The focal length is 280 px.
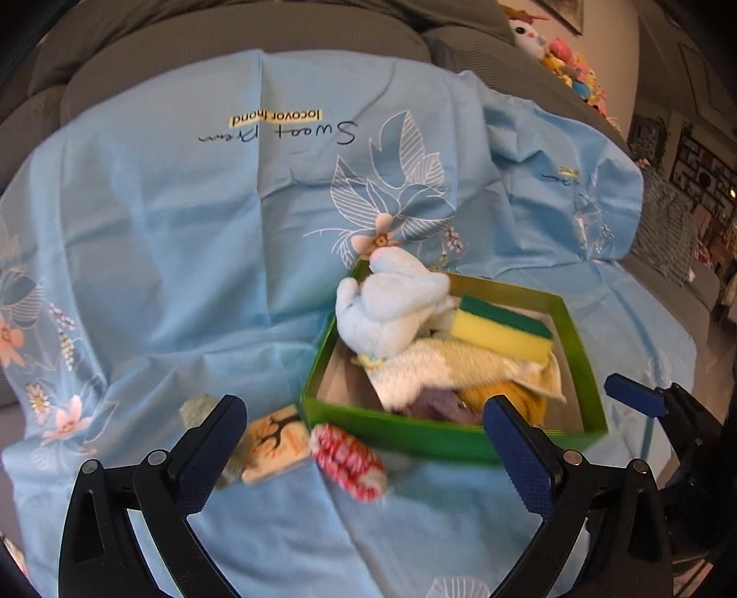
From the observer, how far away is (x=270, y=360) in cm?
29.7

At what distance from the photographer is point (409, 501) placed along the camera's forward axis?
20.1 centimetres

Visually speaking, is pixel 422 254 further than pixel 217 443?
Yes

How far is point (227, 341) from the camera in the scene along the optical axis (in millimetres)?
312

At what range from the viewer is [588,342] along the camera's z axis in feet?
1.153

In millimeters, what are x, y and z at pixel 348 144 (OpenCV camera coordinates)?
(-19, -185, 269)

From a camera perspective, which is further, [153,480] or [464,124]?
[464,124]

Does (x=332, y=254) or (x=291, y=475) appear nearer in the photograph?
(x=291, y=475)

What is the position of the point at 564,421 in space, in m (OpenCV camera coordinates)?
(0.209, 0.113, 0.229)

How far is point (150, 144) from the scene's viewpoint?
19.3cm

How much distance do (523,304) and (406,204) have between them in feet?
0.642

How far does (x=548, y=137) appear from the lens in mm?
390

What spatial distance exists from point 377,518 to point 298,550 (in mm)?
72

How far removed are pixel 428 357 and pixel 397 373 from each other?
1.14 inches

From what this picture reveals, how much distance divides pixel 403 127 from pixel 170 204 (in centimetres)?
27.4

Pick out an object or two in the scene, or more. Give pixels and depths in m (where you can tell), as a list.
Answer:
- grey sofa (230,41)
- light blue printed cloth (184,275): 0.265 m
- pale blue plush (387,308): 0.226 m
- cream towel (441,368): 0.211 m

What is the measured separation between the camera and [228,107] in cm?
21.6

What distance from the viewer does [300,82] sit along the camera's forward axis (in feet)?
0.774
